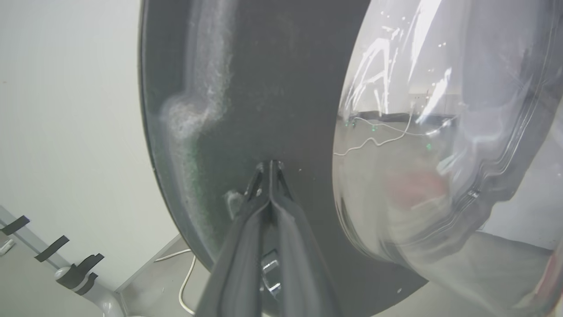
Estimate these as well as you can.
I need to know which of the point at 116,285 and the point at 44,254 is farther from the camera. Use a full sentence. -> Of the point at 116,285 and the point at 44,254, the one farther from the camera is the point at 116,285.
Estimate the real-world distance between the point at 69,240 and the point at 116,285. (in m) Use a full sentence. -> The Euclidean distance from the point at 69,240 to the point at 116,285 measures 0.161 m.
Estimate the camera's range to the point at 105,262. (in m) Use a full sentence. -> The photo places the point at 105,262 at a depth of 0.470 m.
